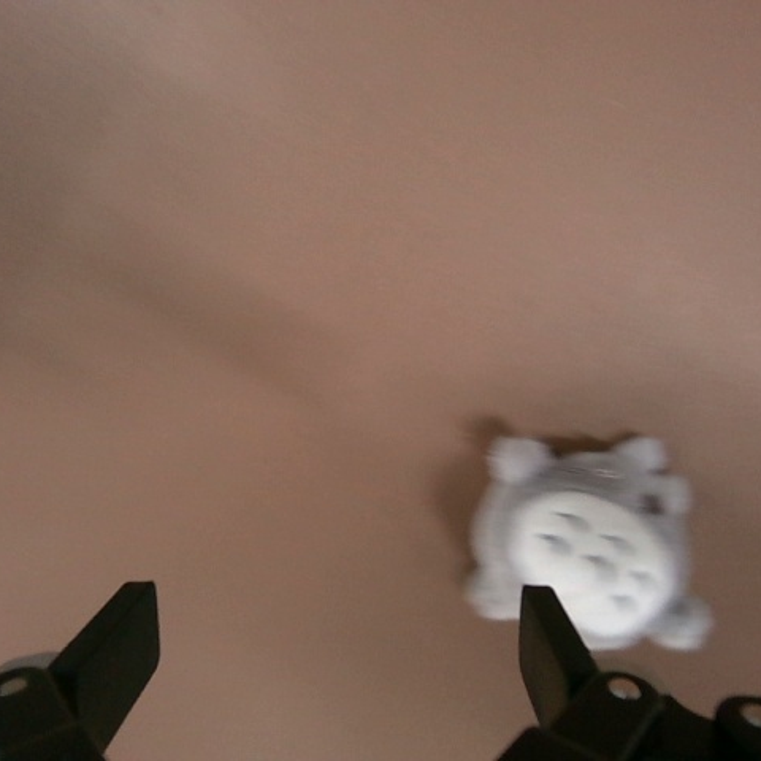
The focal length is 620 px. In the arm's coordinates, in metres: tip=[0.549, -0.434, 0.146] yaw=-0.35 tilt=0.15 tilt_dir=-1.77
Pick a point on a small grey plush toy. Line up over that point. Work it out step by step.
Small grey plush toy: at (588, 523)
Where the gripper would land: (350, 443)
Offset right in the picture ~ 0.104 m
Offset up in the picture ~ -0.022 m
Picture right, in the arm's axes = (cos(yaw), sin(yaw)) = (cos(-0.35), sin(-0.35)) = (0.939, -0.343)
Picture up, in the arm's axes = (-sin(yaw), cos(yaw)) = (0.343, 0.939)
Move = offset right * picture right + offset up * picture up = 0.104 * (0.939, -0.343) + (-0.022) * (0.343, 0.939) = (0.090, -0.056) m
New position = tip + move = (0.549, -0.434) + (0.090, -0.056) = (0.639, -0.490) m
Length of the move = sqrt(0.090**2 + (-0.056)**2) = 0.106 m
Lined up already (within 0.02 m)? 0.106 >= 0.02, so no
